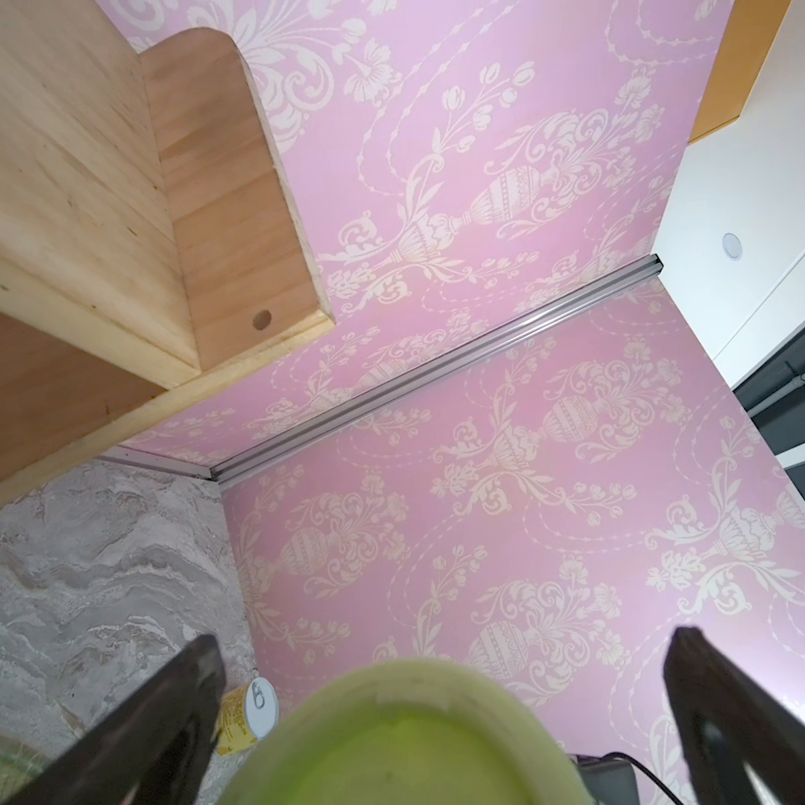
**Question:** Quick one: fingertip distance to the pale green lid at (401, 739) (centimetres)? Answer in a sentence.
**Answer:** It's 1.7 centimeters.

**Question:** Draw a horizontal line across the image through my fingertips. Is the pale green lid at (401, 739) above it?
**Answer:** No.

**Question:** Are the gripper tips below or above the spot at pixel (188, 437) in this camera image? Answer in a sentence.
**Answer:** In the camera image, the gripper tips are below the spot at pixel (188, 437).

